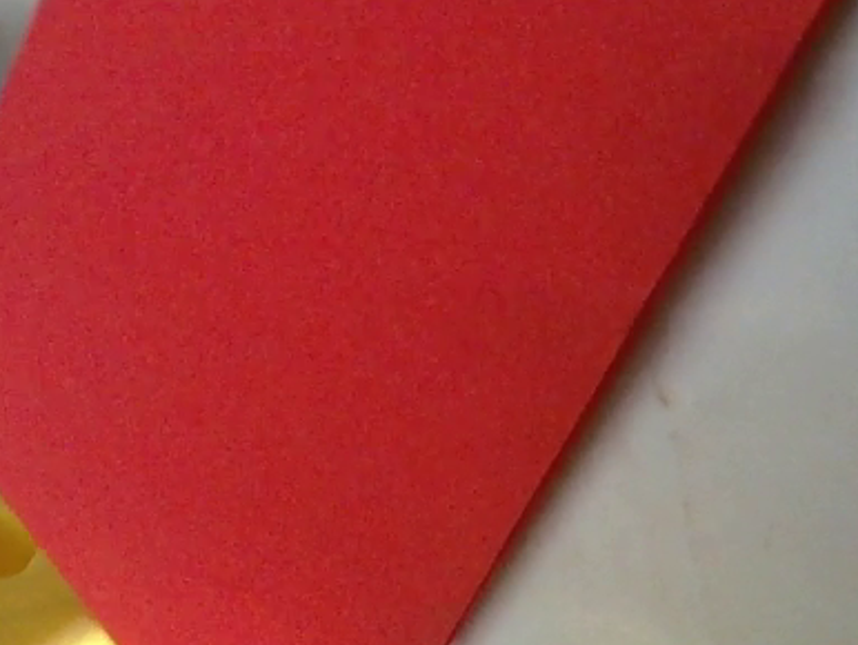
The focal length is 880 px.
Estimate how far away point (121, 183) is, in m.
0.070
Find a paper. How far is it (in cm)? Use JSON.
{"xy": [367, 243], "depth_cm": 6.6}
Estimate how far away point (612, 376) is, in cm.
6.7
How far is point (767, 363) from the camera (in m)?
0.057
